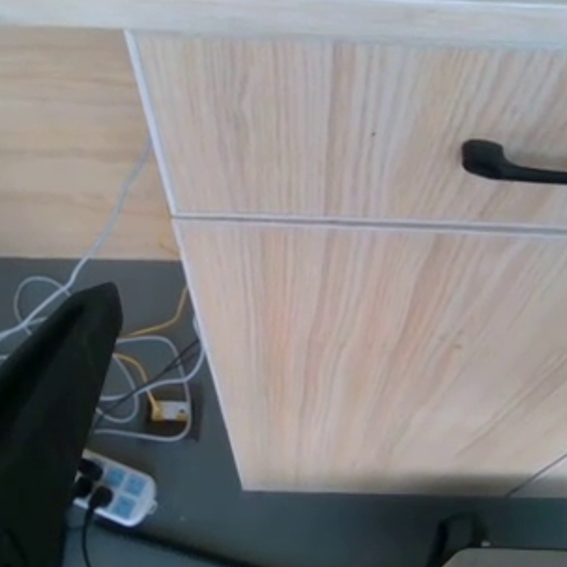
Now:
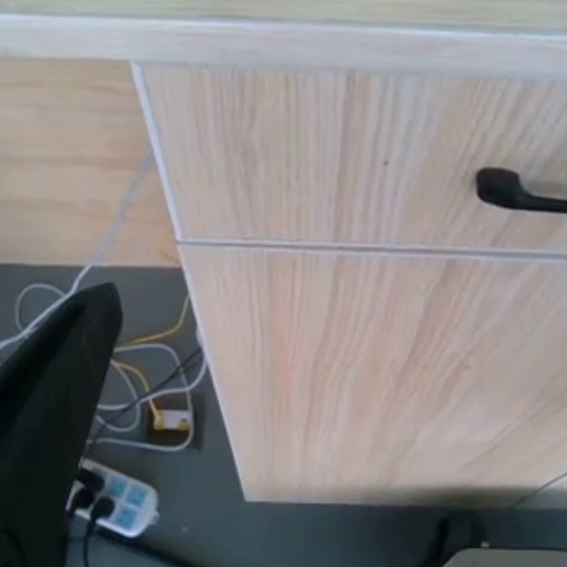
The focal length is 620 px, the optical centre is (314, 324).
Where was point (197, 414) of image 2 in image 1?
[195, 405]
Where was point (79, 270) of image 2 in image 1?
[76, 262]
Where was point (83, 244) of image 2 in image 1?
[80, 237]
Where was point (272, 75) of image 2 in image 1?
[261, 44]
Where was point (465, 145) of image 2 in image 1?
[449, 116]
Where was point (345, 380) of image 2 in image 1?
[338, 361]
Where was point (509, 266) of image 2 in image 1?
[497, 241]
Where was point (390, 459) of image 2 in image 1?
[384, 445]
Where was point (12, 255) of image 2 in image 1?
[10, 248]
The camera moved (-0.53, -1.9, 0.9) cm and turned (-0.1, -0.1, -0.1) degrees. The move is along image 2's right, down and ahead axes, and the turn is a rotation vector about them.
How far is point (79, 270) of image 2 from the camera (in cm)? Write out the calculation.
In image 1: (76, 262)
Lens distortion: small
With the camera's turn undone = (76, 262) rotated by (0.1, 0.1, 0.1) degrees = (77, 261)
Disparity in y = 261 - 270 = -9 px, too small to triangulate
Depth by eye: about 127.6 cm
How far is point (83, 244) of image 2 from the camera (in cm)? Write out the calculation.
In image 1: (80, 237)
Lens distortion: small
With the camera's turn undone = (80, 237) rotated by (0.1, 0.1, 0.1) degrees = (81, 236)
Disparity in y = 236 - 244 = -8 px, too small to triangulate
Depth by eye: about 122.3 cm
